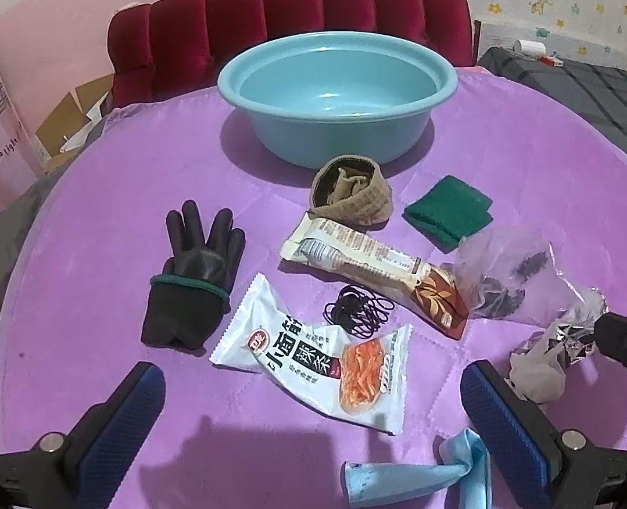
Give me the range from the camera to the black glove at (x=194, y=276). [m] 0.260m
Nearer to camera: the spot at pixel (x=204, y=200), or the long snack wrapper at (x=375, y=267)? the long snack wrapper at (x=375, y=267)
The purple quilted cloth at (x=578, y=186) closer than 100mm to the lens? no
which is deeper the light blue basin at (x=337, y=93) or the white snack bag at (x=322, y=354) the light blue basin
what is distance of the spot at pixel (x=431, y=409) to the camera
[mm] 220mm
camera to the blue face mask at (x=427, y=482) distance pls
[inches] 6.5in
